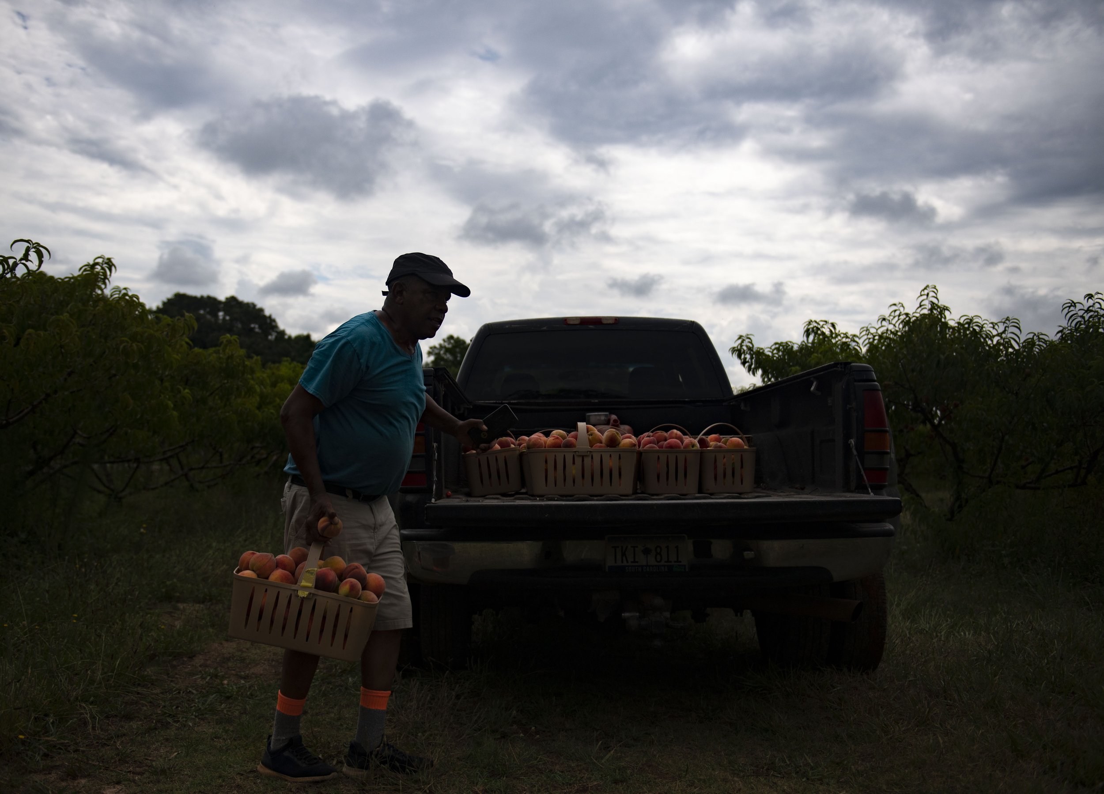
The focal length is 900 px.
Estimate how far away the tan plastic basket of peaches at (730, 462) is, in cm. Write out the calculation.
Endpoints: (726, 422), (726, 493)
True size ≈ 31.3 cm
Size in the image = 493 - 422 = 71 px
Distance = focal length · true size / size in the image = 900 · 31.3 / 71 = 396.8 cm
